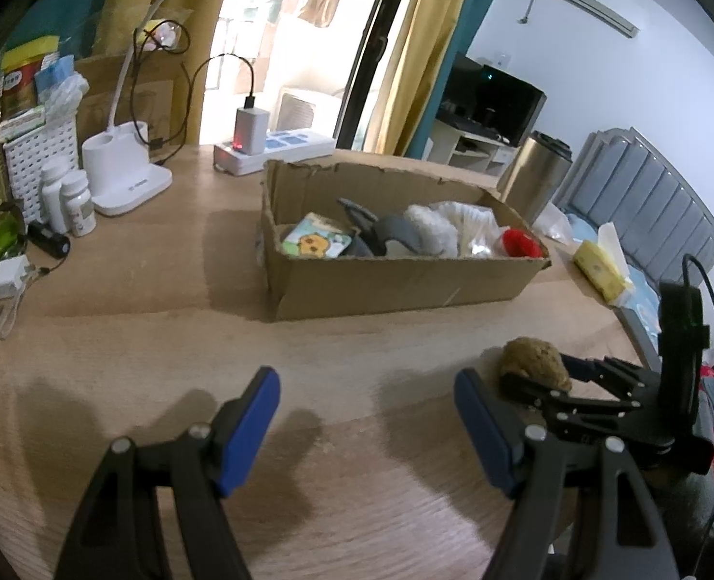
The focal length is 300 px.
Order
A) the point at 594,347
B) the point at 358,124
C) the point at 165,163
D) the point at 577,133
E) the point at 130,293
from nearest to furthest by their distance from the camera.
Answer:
the point at 130,293
the point at 594,347
the point at 165,163
the point at 358,124
the point at 577,133

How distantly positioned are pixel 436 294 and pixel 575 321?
234 mm

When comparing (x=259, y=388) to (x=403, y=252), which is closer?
(x=259, y=388)

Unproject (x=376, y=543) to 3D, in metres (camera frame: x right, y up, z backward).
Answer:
(0.009, -0.135, -0.114)

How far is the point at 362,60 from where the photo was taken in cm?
95.3

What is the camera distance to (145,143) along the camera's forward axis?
249 mm

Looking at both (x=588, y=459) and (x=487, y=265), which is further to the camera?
(x=487, y=265)

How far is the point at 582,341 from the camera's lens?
28.0 cm

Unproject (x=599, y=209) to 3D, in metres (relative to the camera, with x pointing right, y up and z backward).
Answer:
(1.755, 0.605, -1.554)

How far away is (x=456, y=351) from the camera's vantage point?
0.225m

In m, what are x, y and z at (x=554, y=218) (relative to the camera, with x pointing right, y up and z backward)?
(0.339, 0.126, -0.415)

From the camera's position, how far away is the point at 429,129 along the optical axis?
1102 mm

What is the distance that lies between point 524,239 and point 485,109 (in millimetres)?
1823

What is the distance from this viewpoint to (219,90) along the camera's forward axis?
5.682ft

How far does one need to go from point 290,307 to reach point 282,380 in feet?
0.158

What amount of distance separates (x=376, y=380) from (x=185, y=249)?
0.193 meters

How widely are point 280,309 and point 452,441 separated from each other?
0.473 feet

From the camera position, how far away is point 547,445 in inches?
2.47

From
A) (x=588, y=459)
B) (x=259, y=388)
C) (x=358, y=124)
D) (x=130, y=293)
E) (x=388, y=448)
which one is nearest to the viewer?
(x=588, y=459)

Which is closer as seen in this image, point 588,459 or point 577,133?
point 588,459

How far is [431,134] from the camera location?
3.941ft

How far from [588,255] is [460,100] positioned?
1.544 m

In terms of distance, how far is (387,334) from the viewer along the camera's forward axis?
0.220m
